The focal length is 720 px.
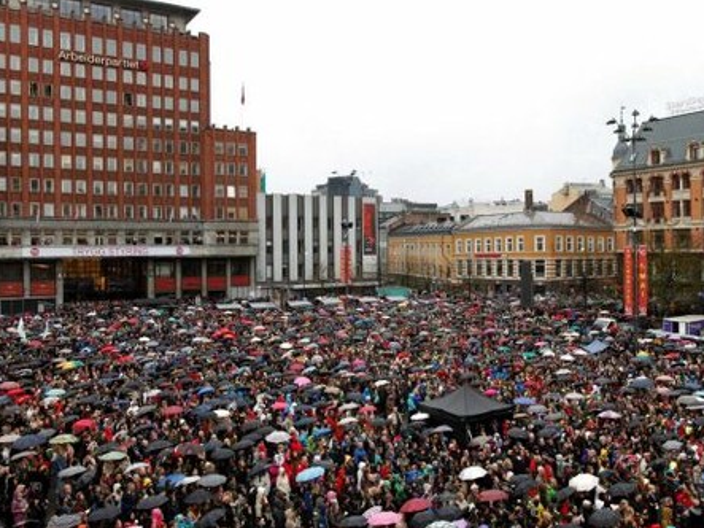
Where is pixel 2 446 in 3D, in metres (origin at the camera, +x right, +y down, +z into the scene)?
(-9.26, 4.82, 19.21)

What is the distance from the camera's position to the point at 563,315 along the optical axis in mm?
47622

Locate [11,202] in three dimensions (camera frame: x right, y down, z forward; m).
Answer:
(-34.86, -6.27, 74.33)

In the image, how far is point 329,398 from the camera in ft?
84.6

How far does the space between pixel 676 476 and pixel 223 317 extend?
39.2 metres

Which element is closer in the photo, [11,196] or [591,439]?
[591,439]

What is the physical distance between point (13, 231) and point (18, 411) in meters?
57.5

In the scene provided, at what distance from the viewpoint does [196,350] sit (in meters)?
35.8

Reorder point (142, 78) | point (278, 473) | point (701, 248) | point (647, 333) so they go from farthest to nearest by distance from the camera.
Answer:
point (142, 78), point (701, 248), point (647, 333), point (278, 473)

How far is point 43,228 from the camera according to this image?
7521cm

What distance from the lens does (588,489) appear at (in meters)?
14.5

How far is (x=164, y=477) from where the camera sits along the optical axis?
54.1 feet

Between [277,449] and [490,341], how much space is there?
19.2m

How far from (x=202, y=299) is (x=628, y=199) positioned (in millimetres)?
48107

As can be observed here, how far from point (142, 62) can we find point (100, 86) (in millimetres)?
5379

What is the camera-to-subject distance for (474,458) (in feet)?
57.9

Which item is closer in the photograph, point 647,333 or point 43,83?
point 647,333

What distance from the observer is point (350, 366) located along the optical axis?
29.8m

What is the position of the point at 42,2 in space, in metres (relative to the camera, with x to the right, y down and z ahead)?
(-33.36, -28.15, 77.96)

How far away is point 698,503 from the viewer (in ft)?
46.7

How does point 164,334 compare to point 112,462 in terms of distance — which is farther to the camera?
point 164,334

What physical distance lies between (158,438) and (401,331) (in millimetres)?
22509

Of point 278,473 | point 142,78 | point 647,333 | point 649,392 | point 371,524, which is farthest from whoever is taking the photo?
point 142,78
